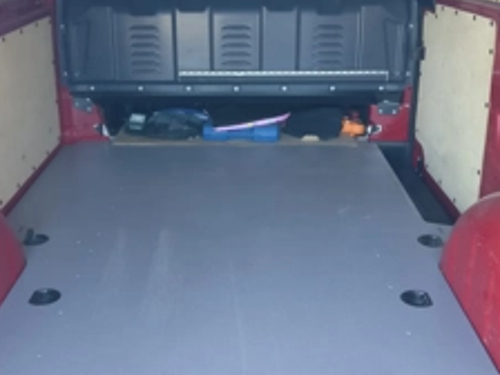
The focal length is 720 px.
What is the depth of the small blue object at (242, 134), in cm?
353.3
